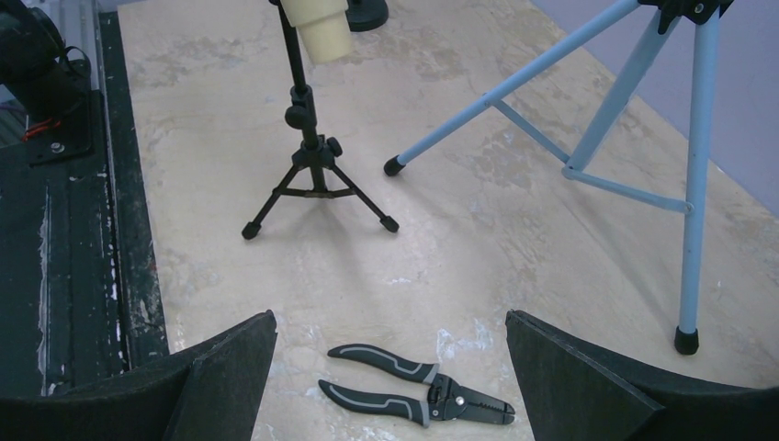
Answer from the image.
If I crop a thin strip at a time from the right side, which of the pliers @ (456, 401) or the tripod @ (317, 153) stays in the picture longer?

the tripod

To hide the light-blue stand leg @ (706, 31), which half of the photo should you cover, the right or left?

right

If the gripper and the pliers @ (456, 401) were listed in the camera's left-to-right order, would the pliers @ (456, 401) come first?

no

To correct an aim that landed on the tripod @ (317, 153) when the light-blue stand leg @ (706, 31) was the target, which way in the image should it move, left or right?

right

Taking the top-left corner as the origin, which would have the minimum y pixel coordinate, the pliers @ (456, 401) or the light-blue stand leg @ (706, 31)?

the light-blue stand leg

